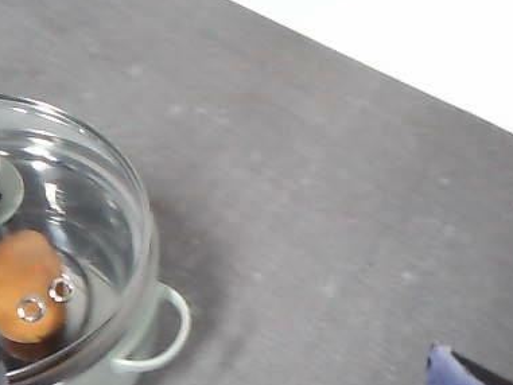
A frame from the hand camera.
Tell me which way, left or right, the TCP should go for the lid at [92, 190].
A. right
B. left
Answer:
B.
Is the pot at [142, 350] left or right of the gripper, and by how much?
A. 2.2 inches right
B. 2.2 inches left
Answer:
B.
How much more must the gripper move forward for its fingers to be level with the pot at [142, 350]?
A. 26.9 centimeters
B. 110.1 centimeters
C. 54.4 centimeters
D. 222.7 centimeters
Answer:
A.
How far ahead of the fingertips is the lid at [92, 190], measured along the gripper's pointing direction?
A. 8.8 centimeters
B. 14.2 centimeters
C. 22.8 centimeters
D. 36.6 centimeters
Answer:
D.
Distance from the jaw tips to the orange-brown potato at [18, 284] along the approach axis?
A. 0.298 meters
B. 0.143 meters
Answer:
A.
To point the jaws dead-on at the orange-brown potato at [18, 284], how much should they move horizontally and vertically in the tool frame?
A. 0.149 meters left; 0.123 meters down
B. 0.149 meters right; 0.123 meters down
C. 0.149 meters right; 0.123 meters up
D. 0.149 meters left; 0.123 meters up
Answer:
A.
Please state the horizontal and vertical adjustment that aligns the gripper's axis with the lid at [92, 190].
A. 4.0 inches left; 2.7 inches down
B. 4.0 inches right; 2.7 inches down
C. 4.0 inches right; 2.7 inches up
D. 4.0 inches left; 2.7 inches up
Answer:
A.
